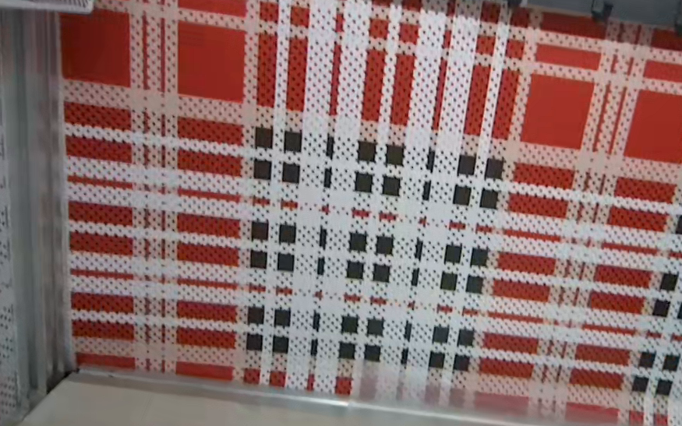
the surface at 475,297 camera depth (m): 0.612
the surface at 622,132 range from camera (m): 0.514
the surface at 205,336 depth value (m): 0.672
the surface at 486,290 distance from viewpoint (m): 0.607
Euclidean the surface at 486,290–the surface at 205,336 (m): 0.335
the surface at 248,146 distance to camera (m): 0.587
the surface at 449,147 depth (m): 0.553
